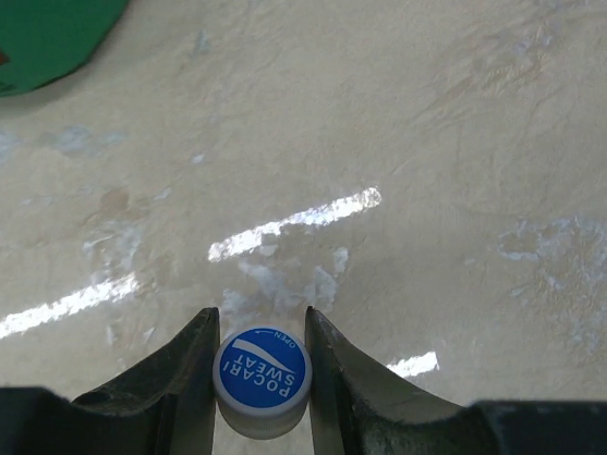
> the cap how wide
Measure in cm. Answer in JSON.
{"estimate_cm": 2.5}
